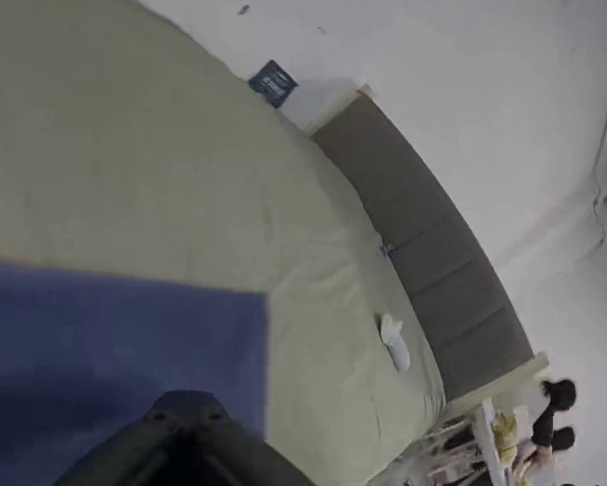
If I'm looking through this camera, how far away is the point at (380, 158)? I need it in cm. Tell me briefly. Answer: In camera coordinates, the point at (380, 158) has a depth of 125.8 centimetres.
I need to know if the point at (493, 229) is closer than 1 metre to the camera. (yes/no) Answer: no
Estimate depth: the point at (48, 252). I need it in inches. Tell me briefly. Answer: The camera is separated from the point at (48, 252) by 7.2 inches.
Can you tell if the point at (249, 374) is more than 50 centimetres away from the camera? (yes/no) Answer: no
